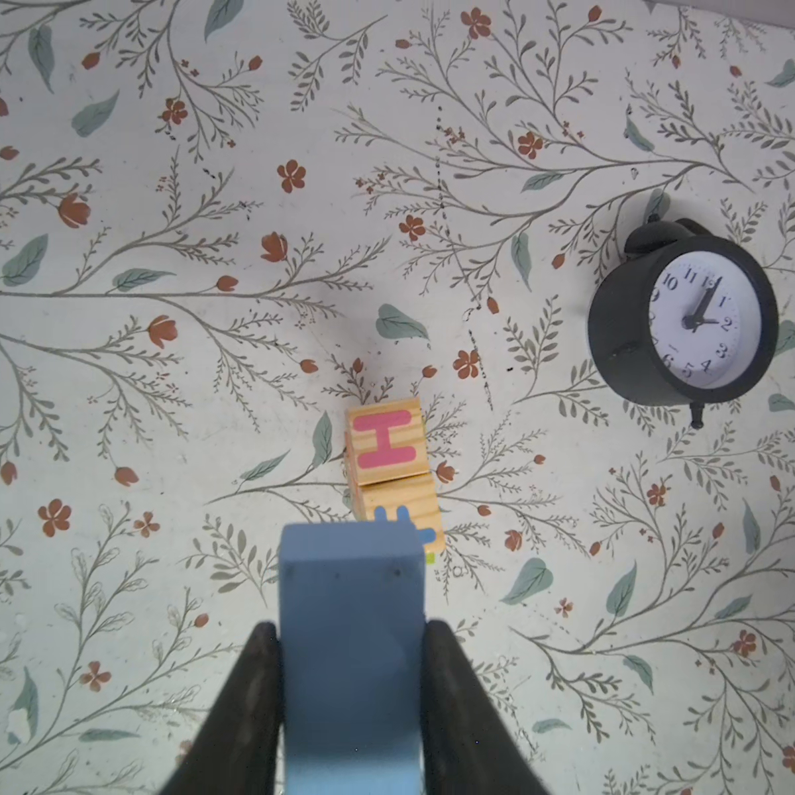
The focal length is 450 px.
If this photo were rotated a quarter turn clockwise, which part would the round black clock end up in, bottom or top? Answer: Bottom.
Should I tell someone to clear more table space for the tan block at (386,440) than for the round black clock? Answer: No.
Compared with the round black clock, is the tan block at (386,440) the object that calls for a wider grip from the robot hand? Answer: No.
Suppose a depth-based mist overlay is applied to the picture. Which of the tan block at (386,440) or the blue block at (350,586) would be hidden more by the mist? Answer: The tan block.
Suppose the picture is reflected across a vertical line. Would the blue block at (350,586) then sit to the right or left of the round black clock? Answer: Right.
Which would a lidar pulse from the camera bounce back from sooner: the blue block at (350,586) or the tan block at (386,440)? Answer: The blue block.
